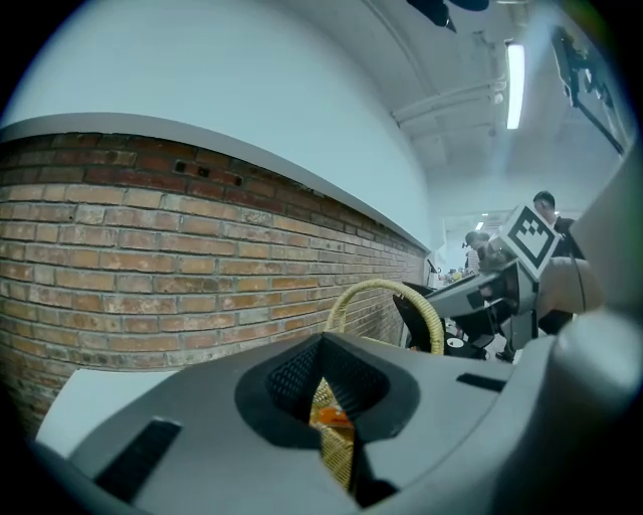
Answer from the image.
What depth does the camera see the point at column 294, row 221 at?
Roughly 0.620 m
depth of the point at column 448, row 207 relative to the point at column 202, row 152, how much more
Roughly 1.999 m
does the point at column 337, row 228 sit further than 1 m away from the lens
No
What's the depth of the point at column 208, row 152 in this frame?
Roughly 0.371 m
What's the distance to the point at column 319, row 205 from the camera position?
Roughly 0.716 m
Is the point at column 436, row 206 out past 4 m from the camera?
No
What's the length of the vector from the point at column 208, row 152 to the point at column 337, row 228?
Roughly 0.656 m
